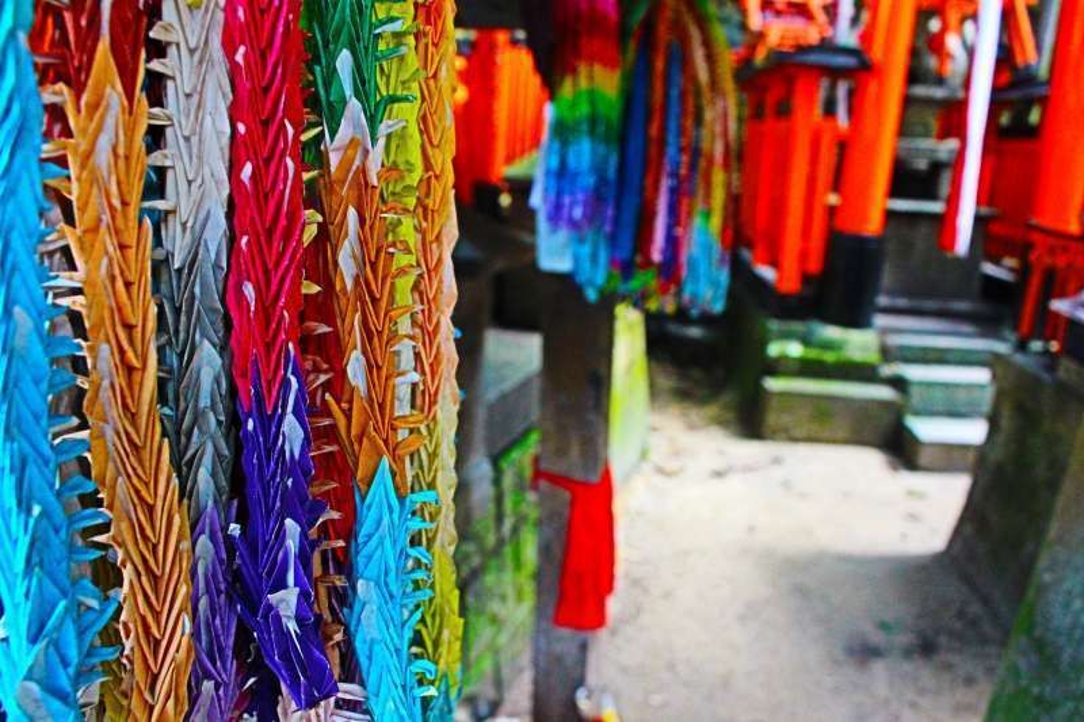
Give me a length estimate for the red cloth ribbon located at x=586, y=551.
0.8 ft.

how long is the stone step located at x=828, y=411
1.6 ft.

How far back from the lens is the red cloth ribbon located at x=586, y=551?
5.8 ft.

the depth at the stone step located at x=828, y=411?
11.7 ft.

